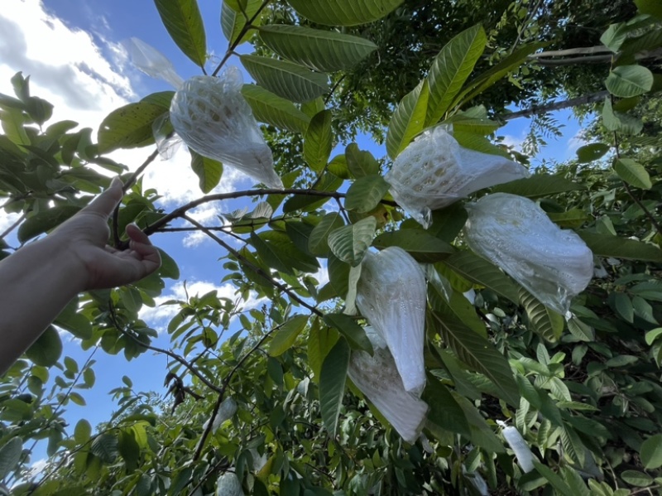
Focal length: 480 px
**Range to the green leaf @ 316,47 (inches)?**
23.3 inches.

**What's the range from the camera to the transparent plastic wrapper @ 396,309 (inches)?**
20.4 inches.

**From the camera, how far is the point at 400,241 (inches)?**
22.2 inches.

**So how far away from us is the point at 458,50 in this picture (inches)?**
23.9 inches.

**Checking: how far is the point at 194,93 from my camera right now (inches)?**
22.8 inches.

